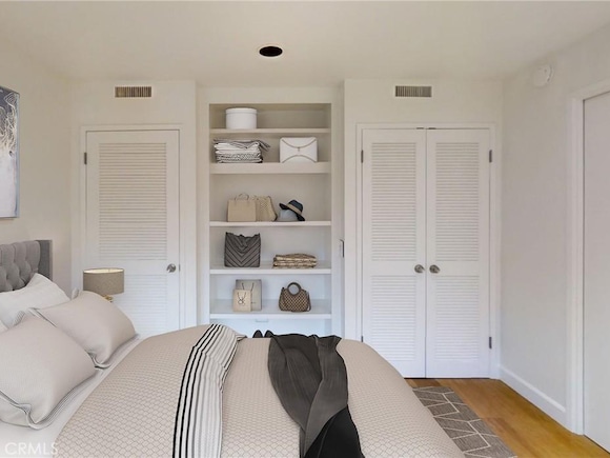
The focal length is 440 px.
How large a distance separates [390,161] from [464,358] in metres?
1.65

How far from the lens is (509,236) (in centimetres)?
335

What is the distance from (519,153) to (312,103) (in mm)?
1616

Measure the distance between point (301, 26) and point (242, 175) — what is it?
1.75m

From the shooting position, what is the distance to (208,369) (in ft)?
5.20

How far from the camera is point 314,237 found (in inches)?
157

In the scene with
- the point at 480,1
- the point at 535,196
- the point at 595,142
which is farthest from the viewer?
the point at 535,196

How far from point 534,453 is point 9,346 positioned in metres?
2.55

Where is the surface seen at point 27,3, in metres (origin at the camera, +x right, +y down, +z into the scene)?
(-1.34, -1.09, 2.09)

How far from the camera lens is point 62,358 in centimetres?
160

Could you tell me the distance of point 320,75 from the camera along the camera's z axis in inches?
128

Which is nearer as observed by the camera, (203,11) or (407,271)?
(203,11)

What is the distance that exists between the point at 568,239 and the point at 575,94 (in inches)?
33.7

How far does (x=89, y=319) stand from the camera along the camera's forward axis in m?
1.98

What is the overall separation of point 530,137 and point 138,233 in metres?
2.96

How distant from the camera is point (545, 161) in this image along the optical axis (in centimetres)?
291

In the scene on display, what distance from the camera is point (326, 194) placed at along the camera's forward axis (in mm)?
3834

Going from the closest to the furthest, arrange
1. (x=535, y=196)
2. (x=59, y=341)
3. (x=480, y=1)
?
(x=59, y=341)
(x=480, y=1)
(x=535, y=196)

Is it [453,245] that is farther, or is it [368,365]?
[453,245]

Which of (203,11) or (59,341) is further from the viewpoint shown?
(203,11)

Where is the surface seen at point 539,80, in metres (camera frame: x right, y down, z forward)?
(1.54, -0.98, 2.93)

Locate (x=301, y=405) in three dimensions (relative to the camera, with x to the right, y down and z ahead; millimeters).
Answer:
(-13, 581, 1443)

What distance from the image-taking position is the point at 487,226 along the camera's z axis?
137 inches
